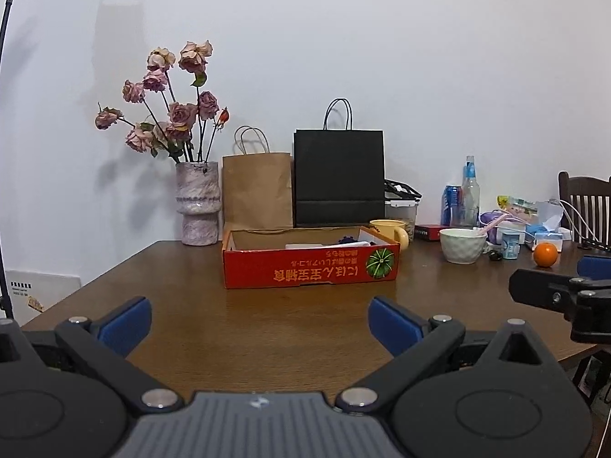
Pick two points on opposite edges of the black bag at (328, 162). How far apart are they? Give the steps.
Real size ≈ 25.6 cm
Opposite edges: (294, 163), (383, 161)
Size in the image = √((383 − 294)² + (163 − 161)²) = 89 px
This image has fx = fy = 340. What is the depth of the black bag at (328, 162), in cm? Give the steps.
Depth = focal length × real size / size in the image = 340 × 25.6 / 89 = 97.8 cm
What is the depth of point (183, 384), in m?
0.312
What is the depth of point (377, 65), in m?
0.991
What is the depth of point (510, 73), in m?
0.948
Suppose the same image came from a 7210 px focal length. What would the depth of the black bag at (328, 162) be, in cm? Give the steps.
Depth = focal length × real size / size in the image = 7210 × 25.6 / 89 = 2073.9 cm
